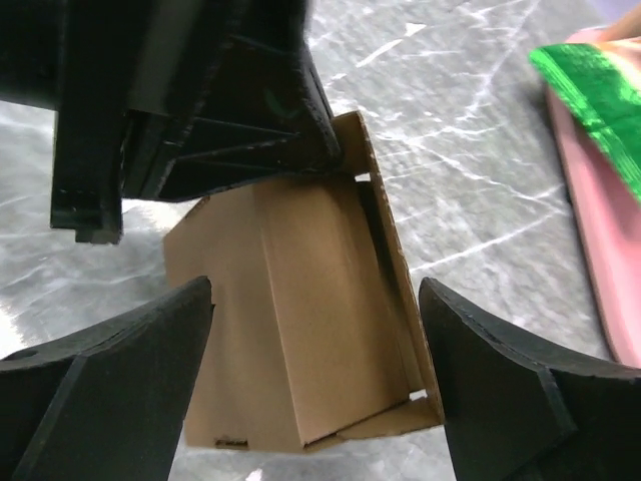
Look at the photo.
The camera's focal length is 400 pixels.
ok so the spot at pixel column 334, row 83 and the spot at pixel column 410, row 363, which one is further away from the camera in this shot
the spot at pixel column 334, row 83
distance from camera to the spot at pixel column 155, row 318 (centimeters)?
10.3 cm
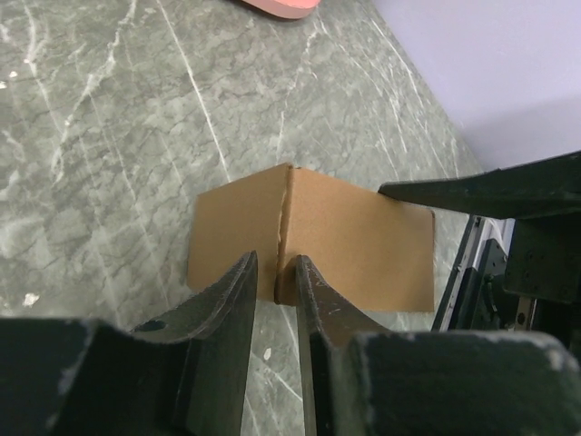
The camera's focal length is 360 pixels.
ok so the spot at pixel column 396, row 364 and the spot at pixel column 129, row 157, which one is further away from the camera in this shot
the spot at pixel column 129, row 157
distance from camera to the spot at pixel column 78, row 224 (centimeters)?
19.8 cm
